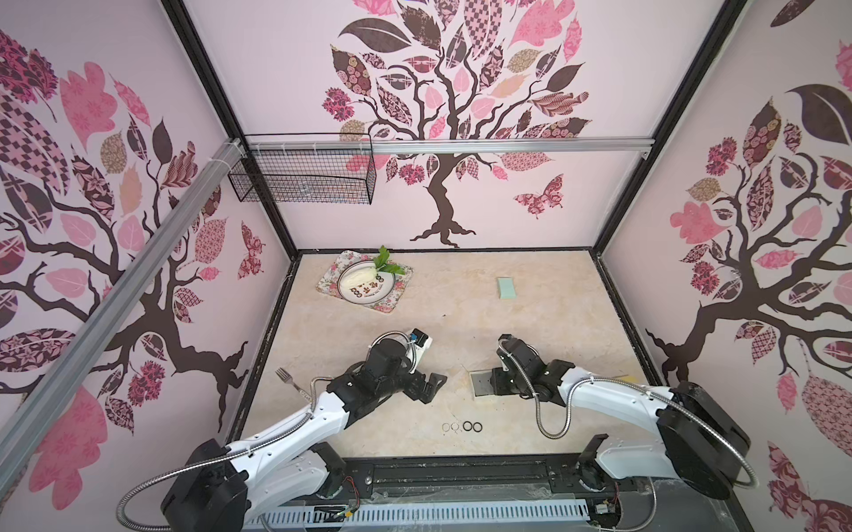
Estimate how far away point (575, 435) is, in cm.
82.3
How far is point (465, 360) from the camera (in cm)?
94.6
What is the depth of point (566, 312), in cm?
105.9
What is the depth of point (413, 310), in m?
1.062
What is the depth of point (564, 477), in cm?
74.3
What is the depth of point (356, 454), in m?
0.790
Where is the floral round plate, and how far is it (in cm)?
(361, 283), 109.4 cm
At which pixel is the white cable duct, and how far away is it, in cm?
(458, 513), 71.4 cm
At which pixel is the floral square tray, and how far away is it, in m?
(354, 277), 1.082 m
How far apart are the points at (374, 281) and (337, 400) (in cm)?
59.1
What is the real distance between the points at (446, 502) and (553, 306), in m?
0.661
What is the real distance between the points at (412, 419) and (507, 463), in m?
0.258
